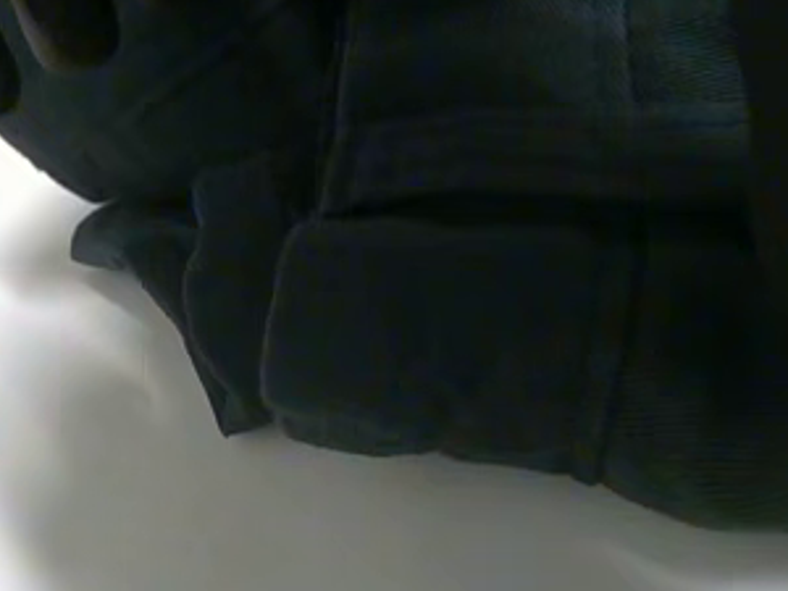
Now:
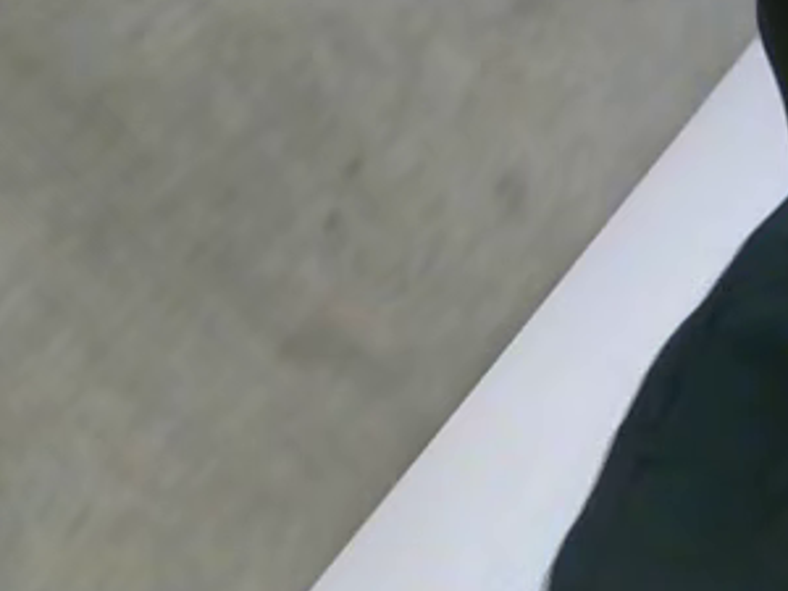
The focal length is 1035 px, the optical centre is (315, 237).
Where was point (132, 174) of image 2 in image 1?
out of view
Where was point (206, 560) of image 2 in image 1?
out of view
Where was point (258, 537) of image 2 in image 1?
out of view
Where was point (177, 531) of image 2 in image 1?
out of view
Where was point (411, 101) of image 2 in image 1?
out of view
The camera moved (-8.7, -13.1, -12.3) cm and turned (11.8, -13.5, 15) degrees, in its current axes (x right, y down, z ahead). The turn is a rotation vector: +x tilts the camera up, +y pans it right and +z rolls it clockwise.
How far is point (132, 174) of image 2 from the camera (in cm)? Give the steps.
Same point in image 1: out of view, so can't triangulate
Depth ≈ 66.4 cm
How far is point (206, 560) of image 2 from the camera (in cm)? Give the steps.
Same point in image 1: out of view, so can't triangulate
Depth ≈ 65.8 cm
